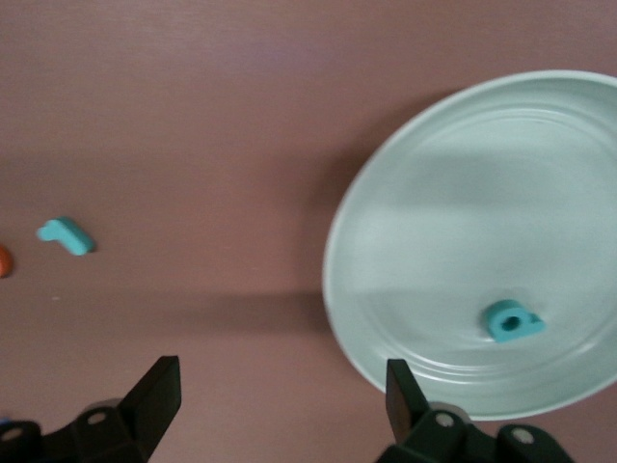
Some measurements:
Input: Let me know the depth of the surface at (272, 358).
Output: about 249 millimetres
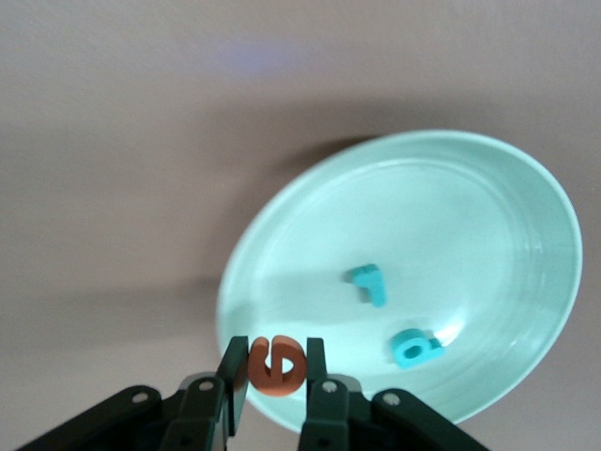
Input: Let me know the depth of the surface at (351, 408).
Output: about 112 millimetres
